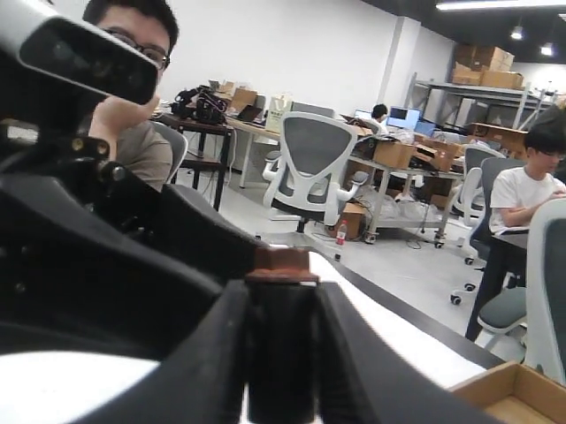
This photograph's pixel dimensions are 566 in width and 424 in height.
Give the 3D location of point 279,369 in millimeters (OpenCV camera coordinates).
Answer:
(-1, 42, 102)

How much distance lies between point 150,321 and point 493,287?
1485mm

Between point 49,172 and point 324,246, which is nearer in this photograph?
point 49,172

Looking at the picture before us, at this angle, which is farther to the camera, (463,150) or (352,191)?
(463,150)

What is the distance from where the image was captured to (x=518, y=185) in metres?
2.005

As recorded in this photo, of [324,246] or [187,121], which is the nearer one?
[187,121]

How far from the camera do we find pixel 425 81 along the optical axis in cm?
623.3

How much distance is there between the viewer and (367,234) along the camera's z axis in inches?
145.03

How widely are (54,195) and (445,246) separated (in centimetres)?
421.8

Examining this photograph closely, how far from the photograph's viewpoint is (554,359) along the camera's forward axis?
2.247 ft

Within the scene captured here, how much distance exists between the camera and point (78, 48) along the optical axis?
0.173m

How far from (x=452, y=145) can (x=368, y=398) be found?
4111mm

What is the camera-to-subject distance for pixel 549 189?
6.374 feet

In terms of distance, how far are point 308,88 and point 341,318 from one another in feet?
18.097

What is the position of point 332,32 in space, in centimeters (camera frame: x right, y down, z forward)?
(60.8, -199.7, 541.5)

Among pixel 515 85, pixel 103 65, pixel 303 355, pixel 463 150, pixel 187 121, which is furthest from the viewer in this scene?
pixel 515 85

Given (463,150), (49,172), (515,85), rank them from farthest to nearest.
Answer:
(515,85) > (463,150) > (49,172)

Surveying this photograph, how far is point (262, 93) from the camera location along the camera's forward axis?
515.4 cm

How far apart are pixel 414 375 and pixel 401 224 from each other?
3926mm

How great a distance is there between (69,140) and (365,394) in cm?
16.0

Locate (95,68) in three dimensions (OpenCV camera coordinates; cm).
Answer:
(-7.9, -5.2, 18.3)

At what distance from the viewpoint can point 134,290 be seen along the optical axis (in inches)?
4.81

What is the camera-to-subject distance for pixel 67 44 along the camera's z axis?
0.556 feet
